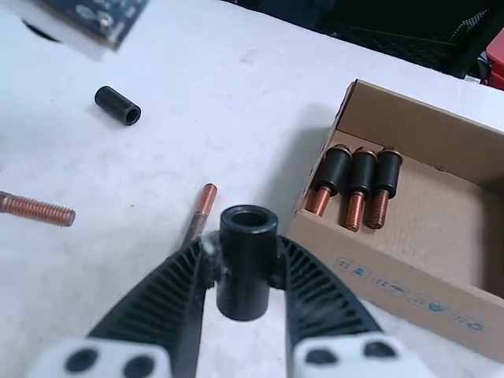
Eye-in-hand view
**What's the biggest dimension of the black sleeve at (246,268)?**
4.1 cm.

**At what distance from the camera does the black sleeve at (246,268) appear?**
11.9 cm.

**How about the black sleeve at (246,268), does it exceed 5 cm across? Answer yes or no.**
No.

